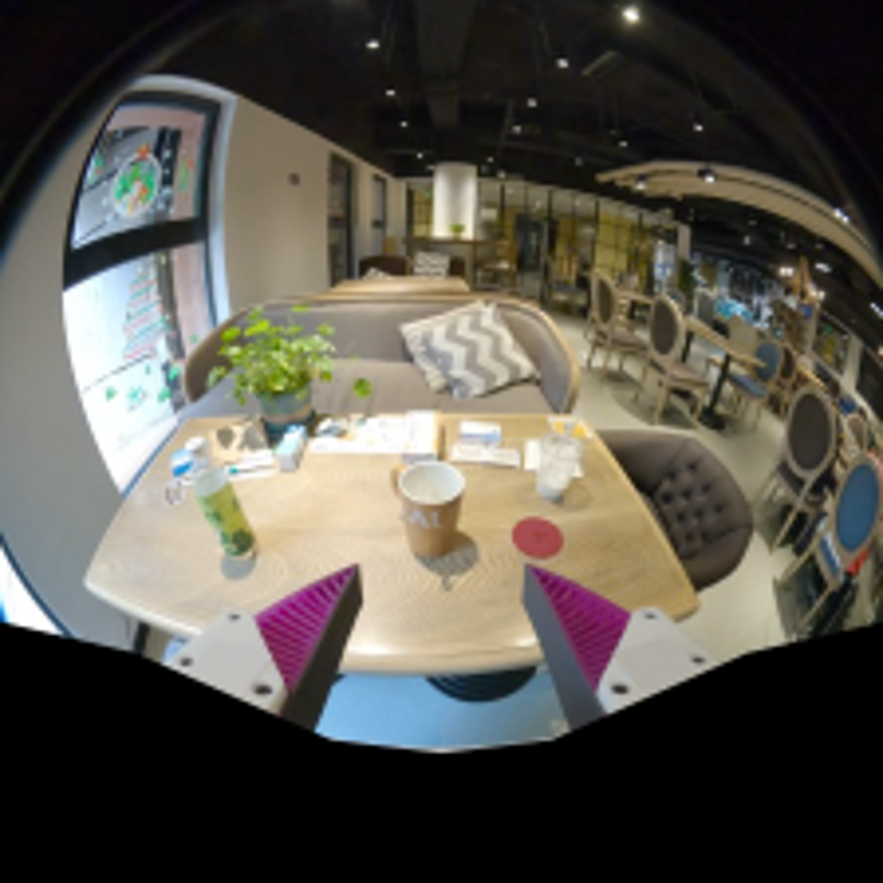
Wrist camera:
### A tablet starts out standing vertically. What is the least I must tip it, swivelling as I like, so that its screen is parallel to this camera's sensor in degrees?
Roughly 35°

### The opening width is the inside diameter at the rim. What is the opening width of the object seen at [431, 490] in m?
Roughly 0.080 m

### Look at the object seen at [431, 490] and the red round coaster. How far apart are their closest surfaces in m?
Roughly 0.099 m

